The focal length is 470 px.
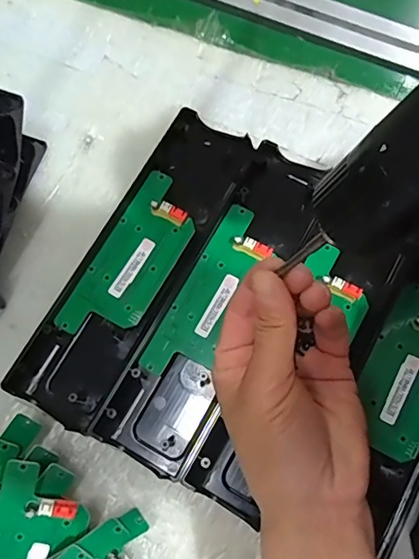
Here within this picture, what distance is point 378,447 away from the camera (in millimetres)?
300

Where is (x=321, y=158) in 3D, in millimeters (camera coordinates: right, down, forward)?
(90, -96, 378)

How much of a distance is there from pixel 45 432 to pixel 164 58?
1.043 ft

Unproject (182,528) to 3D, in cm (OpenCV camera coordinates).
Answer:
(-1.8, 16.5, 30.1)

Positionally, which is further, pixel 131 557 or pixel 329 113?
pixel 329 113

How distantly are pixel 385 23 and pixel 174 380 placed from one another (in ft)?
1.172

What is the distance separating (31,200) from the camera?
0.376 m

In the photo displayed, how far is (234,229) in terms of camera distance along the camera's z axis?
1.149 ft

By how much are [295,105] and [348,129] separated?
4.8 cm

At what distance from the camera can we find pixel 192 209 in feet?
1.194

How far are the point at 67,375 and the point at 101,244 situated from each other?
0.328ft

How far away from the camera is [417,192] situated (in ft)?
0.449

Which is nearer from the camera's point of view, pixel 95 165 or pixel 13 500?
pixel 13 500

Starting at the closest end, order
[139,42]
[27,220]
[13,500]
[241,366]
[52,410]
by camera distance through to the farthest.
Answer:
[241,366], [13,500], [52,410], [27,220], [139,42]

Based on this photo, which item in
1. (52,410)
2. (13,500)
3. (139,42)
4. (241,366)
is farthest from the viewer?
(139,42)

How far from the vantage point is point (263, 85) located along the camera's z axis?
39.9 centimetres

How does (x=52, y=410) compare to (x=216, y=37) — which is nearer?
(x=52, y=410)

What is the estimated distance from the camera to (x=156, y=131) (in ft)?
1.282

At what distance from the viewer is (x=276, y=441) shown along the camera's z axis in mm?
194

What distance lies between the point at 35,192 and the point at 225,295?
17.5cm

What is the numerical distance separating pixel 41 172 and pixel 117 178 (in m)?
0.062

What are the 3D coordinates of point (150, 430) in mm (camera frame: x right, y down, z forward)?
(-41, 104, 317)

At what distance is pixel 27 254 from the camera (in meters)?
0.366
